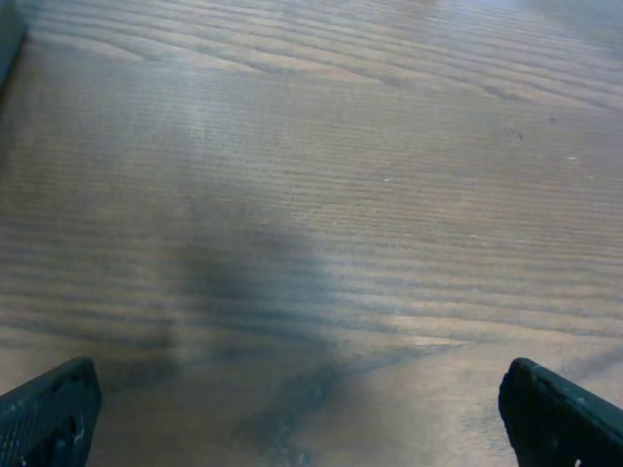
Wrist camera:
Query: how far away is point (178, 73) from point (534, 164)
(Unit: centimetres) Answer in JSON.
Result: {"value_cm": 24}
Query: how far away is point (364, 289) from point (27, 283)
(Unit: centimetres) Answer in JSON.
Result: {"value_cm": 15}
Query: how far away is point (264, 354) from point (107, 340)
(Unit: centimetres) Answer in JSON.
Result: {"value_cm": 7}
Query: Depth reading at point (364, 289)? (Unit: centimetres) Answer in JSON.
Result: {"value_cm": 21}
